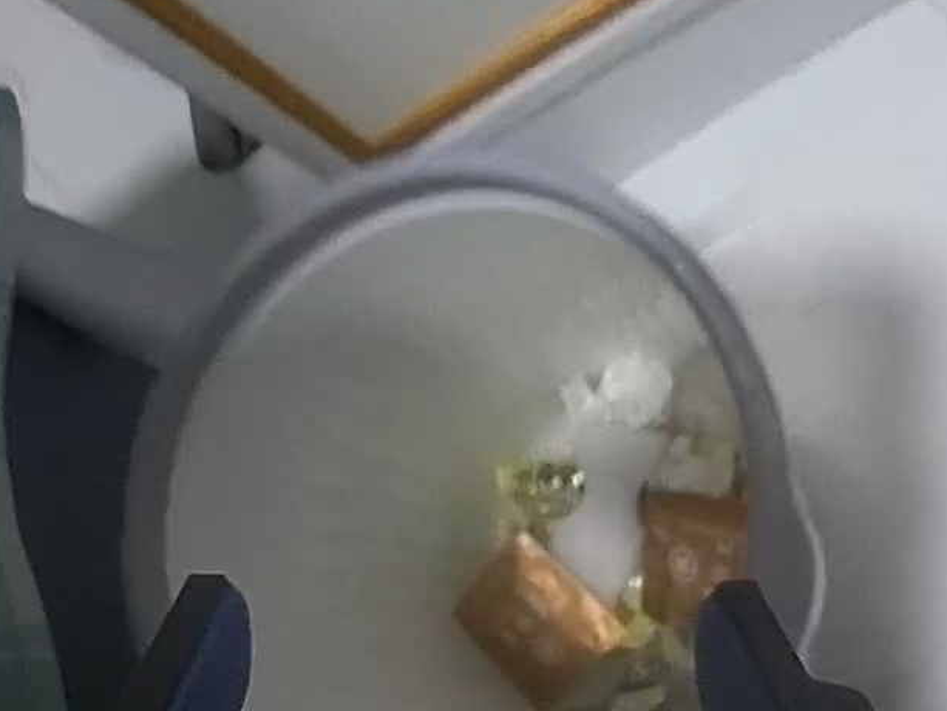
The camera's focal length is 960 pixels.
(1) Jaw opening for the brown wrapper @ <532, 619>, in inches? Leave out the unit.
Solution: 2.6
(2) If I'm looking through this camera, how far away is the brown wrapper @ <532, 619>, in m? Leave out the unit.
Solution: 0.402
